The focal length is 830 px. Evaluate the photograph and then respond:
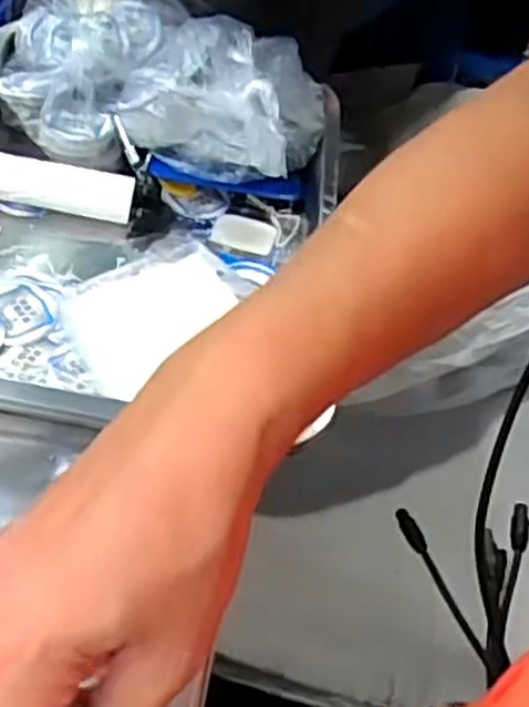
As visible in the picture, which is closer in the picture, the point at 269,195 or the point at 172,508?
the point at 172,508

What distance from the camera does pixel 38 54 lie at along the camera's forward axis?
0.589m

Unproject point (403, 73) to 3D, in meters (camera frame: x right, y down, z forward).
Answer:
(0.202, -0.409, 1.215)

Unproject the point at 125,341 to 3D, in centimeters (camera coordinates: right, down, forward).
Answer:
(-8.1, -0.7, 47.5)

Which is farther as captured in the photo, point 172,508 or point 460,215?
point 460,215

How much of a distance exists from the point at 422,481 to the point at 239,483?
908mm

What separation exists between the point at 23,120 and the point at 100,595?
0.437 m

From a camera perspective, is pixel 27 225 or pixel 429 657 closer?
pixel 27 225

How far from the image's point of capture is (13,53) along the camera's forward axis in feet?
1.975

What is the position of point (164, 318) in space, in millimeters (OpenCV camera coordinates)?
(-59, -21, 486)

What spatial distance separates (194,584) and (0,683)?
0.052 metres

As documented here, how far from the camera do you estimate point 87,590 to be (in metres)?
0.203

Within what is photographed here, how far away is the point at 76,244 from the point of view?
0.539 meters

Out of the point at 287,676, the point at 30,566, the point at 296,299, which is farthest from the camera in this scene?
the point at 287,676

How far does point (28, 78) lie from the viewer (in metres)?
0.580

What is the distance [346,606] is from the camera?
1022mm

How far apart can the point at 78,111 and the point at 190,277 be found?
0.176 metres

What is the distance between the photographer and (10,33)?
0.604 m

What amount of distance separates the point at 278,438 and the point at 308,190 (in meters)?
0.384

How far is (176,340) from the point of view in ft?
1.594

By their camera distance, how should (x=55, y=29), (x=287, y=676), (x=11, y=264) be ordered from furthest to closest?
(x=287, y=676) → (x=55, y=29) → (x=11, y=264)

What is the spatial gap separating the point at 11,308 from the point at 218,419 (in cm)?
30.1

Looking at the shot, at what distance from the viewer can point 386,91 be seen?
1227 millimetres
